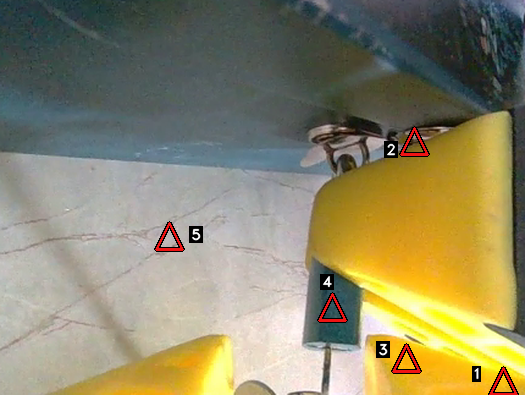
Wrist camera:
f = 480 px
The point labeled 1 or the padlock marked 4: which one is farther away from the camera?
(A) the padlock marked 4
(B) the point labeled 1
A
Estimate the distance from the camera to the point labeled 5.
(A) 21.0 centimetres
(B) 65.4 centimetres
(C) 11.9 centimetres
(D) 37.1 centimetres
C
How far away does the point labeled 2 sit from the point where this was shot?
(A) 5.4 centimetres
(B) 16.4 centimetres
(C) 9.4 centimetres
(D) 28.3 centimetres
C
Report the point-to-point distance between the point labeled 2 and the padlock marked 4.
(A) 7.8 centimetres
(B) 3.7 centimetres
B
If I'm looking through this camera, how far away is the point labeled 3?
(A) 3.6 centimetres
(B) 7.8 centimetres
B
